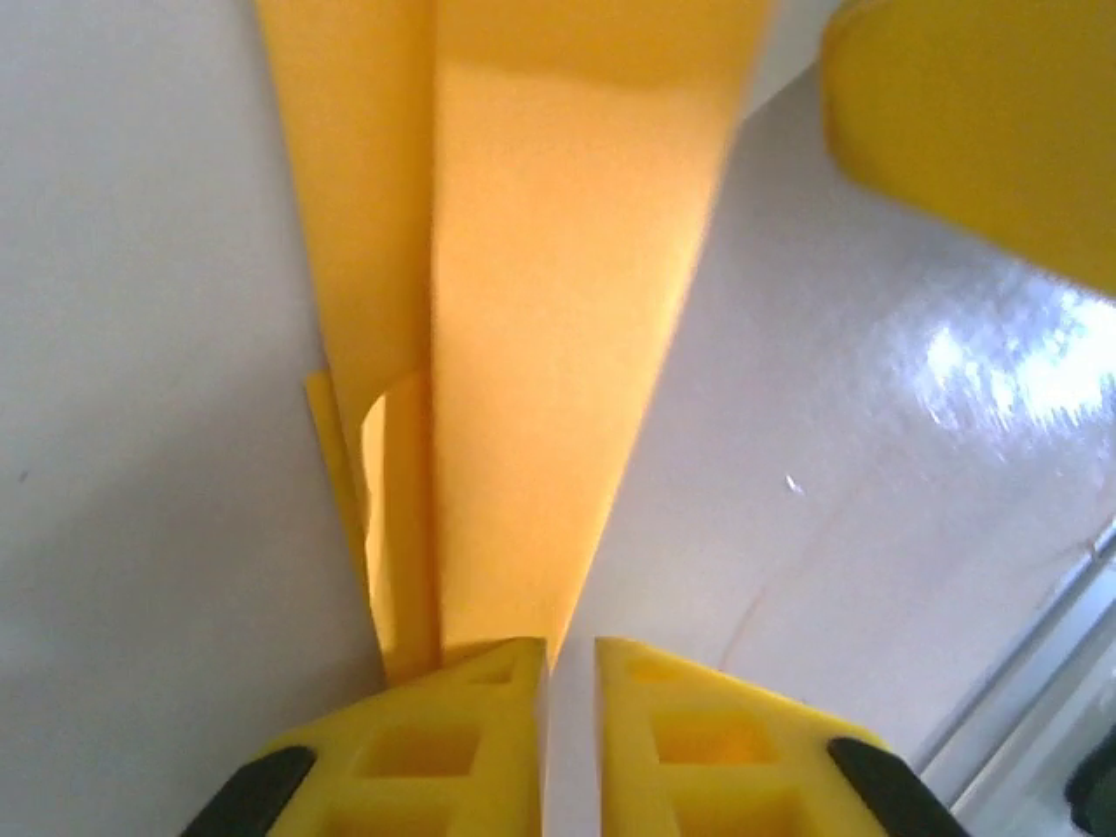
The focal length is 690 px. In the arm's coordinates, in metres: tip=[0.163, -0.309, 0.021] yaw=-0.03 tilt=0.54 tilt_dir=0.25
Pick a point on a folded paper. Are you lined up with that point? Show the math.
Folded paper: at (525, 349)
Spot straight below the gripper: (546, 646)
Offset right in the image ~ -0.005 m
Offset up in the image ~ 0.046 m
Image right, in the arm's axes = (cos(yaw), sin(yaw)) = (cos(-0.03), sin(-0.03)) = (1.000, -0.030)
Image up, in the arm's axes = (-sin(yaw), cos(yaw)) = (0.030, 1.000)
Move = offset right * image right + offset up * image up = -0.005 * (1.000, -0.030) + 0.046 * (0.030, 1.000) = (-0.004, 0.046) m
New position = tip + move = (0.163, -0.309) + (-0.004, 0.046) = (0.159, -0.263) m
Distance to move = sqrt((-0.004)**2 + 0.046**2) = 0.046 m
Lined up (within 0.02 m)? 0.046 >= 0.02, so no
